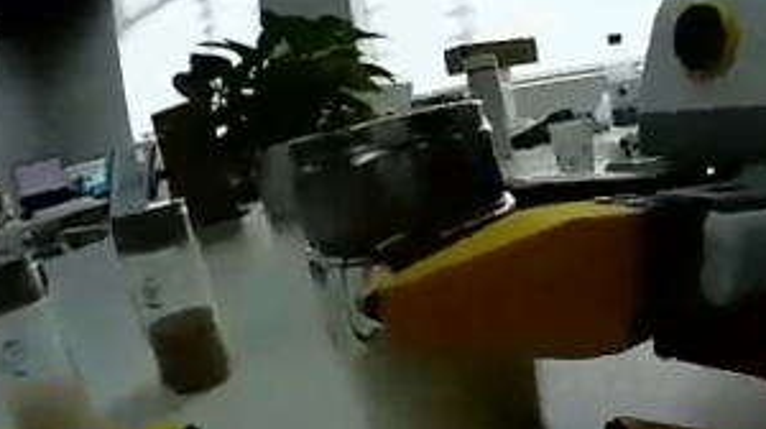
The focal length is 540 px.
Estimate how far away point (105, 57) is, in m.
3.883
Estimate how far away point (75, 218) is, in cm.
250.2
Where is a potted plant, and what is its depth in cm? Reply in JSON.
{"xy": [279, 88], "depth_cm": 88.5}
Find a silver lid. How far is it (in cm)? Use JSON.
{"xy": [399, 177], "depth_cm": 10.2}
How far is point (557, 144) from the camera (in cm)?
75.1
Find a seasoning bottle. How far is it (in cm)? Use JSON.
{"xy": [154, 241], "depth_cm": 29.8}
